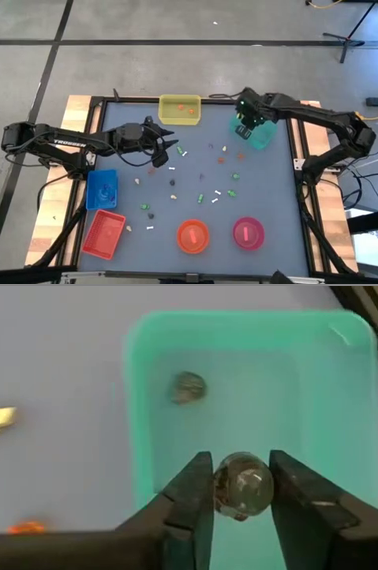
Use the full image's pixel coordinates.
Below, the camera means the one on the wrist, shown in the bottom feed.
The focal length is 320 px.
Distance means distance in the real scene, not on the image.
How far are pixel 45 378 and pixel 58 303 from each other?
0.047 m

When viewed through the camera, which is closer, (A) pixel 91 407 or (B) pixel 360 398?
(B) pixel 360 398

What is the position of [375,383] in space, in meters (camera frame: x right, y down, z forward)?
(0.097, -0.023, 0.160)

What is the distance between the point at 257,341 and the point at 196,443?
0.078 metres

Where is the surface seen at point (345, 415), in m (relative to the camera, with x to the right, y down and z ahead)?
(0.090, -0.007, 0.180)

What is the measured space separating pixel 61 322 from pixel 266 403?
142 mm

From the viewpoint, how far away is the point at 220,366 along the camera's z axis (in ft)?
0.707

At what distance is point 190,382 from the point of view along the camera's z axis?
20.3 centimetres

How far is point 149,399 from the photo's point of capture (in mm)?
210

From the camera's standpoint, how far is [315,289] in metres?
0.222

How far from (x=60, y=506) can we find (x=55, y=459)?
3.0 centimetres

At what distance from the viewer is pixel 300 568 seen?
0.078 m

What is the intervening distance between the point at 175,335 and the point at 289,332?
65mm

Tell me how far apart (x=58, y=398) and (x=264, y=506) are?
155 millimetres

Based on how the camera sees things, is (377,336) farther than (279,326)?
Yes

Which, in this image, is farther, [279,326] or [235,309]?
[235,309]

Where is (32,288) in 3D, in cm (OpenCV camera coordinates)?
(-9.4, -8.4, 19.7)

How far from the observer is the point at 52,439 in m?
0.205

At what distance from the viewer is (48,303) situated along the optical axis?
0.199m

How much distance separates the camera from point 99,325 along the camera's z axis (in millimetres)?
204

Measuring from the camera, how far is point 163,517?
0.065 m
